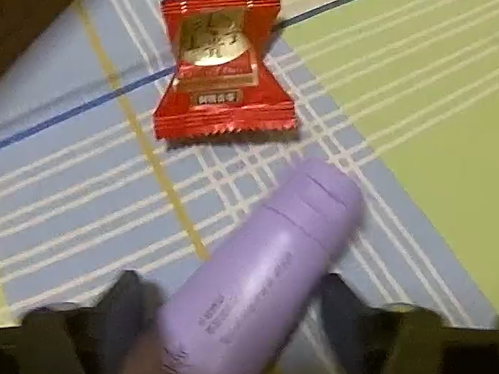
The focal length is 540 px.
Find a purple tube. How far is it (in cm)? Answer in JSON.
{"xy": [224, 325], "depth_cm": 14.3}
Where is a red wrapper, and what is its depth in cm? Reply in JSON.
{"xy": [220, 90], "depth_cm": 19.4}
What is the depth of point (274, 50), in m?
0.228
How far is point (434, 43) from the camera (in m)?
0.231
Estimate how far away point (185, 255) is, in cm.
18.2
